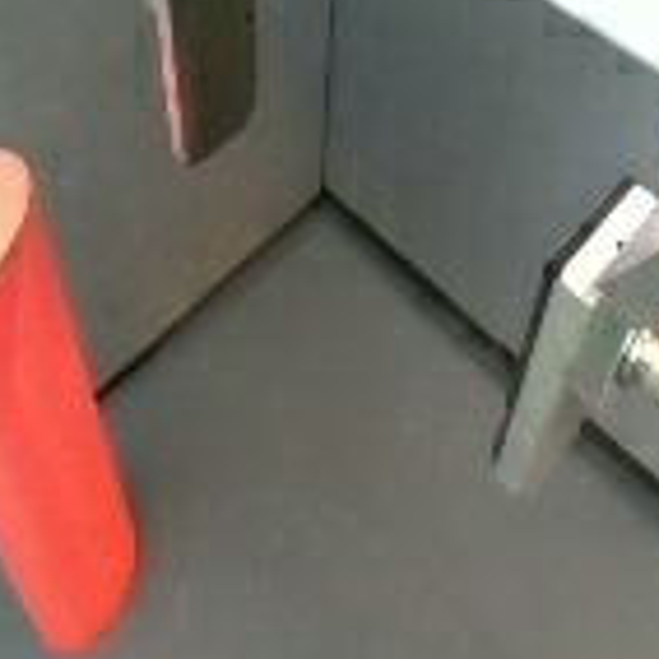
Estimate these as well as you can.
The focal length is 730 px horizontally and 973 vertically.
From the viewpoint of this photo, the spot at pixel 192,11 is 0.154 metres away.
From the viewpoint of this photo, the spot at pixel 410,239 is 0.389 metres away.
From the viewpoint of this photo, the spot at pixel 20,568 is 0.249 metres away.
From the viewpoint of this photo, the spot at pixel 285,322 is 0.378 metres away.
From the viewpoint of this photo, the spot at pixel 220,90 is 0.165 metres away.
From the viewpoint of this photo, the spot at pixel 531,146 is 0.361 metres away.
